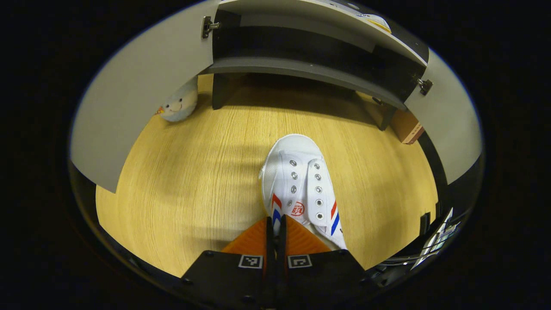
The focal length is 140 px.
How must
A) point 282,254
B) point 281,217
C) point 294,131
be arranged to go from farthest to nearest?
point 294,131 → point 281,217 → point 282,254

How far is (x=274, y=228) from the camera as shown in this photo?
0.105m

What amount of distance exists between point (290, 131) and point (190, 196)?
0.209 m

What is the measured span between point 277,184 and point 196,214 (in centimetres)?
13.0

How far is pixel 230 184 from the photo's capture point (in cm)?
18.5

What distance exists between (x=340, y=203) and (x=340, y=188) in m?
0.028

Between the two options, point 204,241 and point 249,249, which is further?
point 204,241

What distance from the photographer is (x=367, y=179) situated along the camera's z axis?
0.710 ft

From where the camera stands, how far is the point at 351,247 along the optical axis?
0.148m

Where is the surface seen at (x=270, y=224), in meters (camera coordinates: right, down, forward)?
(-0.004, 0.068, 0.107)

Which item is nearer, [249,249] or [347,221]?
[249,249]

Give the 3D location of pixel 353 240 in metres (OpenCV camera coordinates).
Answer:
(0.126, 0.155, 0.155)

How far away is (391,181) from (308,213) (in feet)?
0.797

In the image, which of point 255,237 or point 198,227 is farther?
point 198,227

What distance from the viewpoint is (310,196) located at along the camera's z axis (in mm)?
136

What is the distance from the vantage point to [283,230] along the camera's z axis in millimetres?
95

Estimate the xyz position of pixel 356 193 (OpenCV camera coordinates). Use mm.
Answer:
(141, 73, 201)

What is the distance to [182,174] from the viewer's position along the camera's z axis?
0.181 metres

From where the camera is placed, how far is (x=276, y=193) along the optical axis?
0.431ft

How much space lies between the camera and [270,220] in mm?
114

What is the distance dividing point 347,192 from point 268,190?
0.146 m

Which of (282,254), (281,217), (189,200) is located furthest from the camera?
(189,200)

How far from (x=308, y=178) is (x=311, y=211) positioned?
0.136 feet
